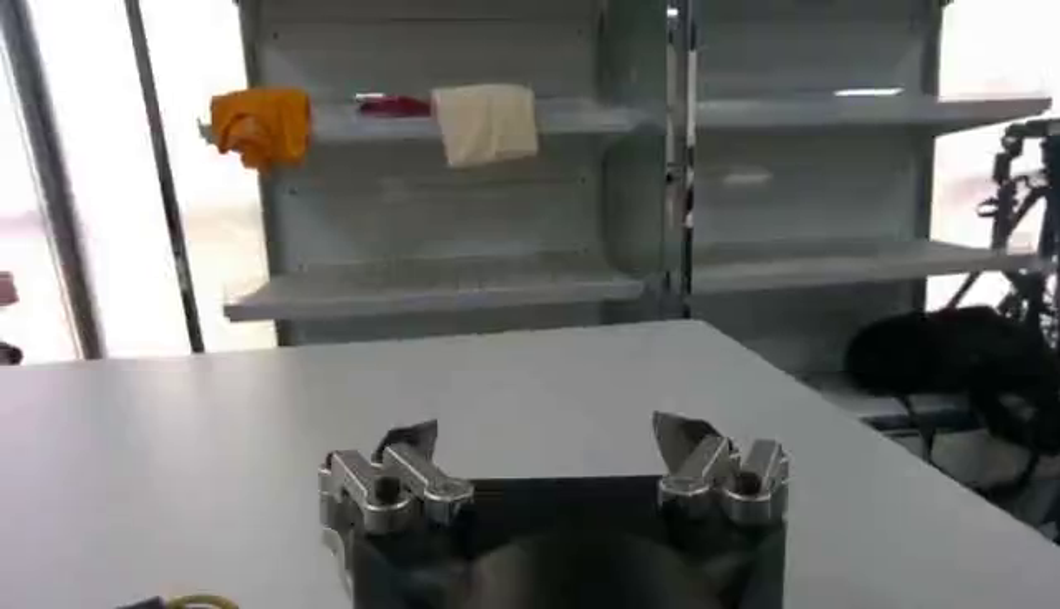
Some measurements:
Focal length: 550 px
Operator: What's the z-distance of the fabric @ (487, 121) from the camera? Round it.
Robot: 112 cm.
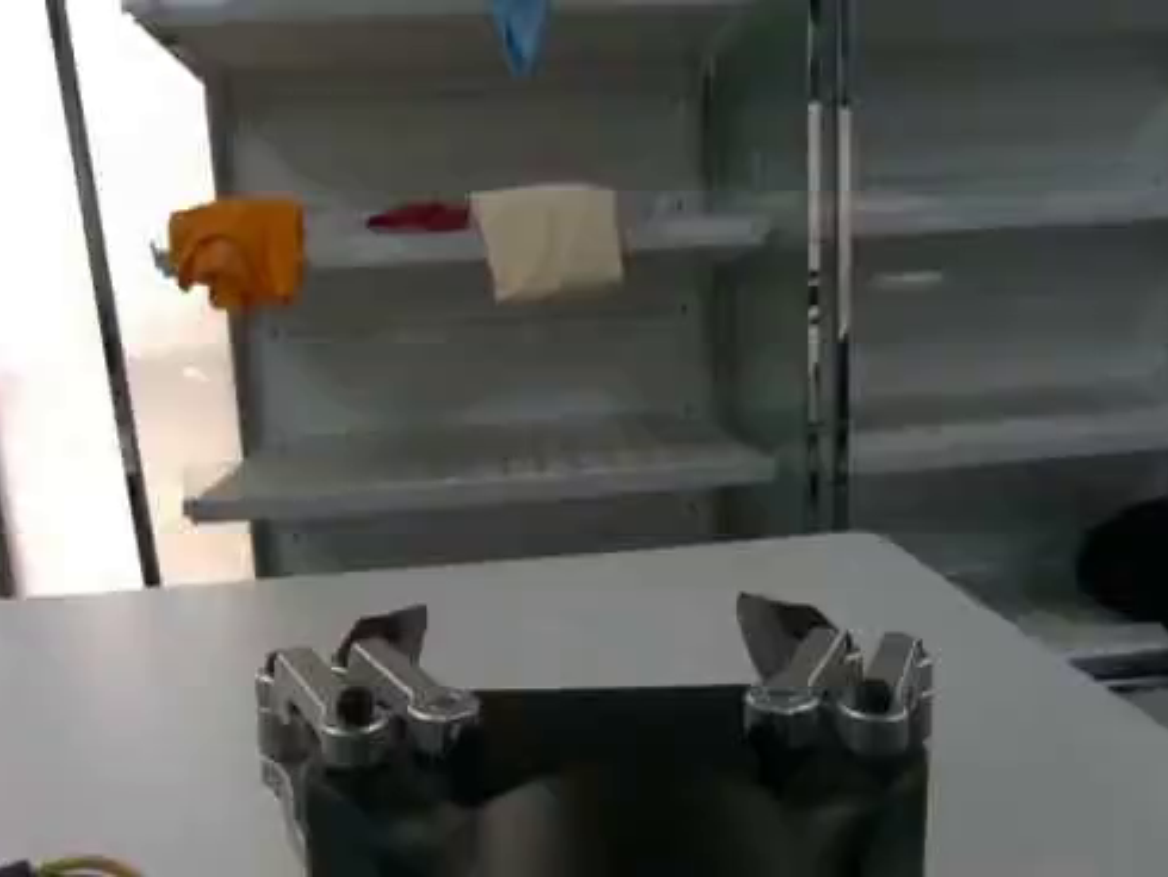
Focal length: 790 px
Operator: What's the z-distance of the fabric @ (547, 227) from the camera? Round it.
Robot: 114 cm.
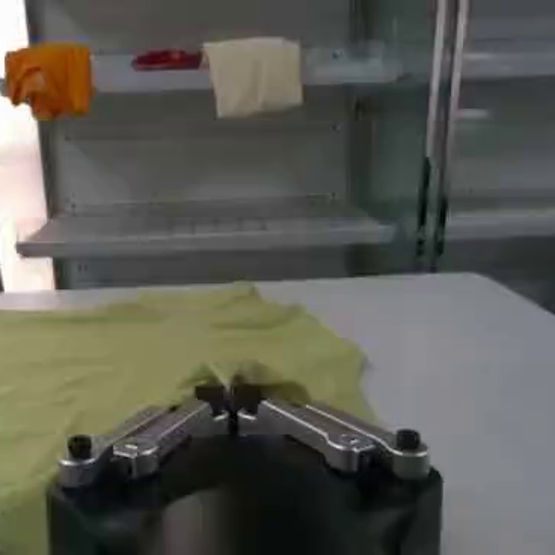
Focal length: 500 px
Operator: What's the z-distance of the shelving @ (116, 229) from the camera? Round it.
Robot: 126 cm.
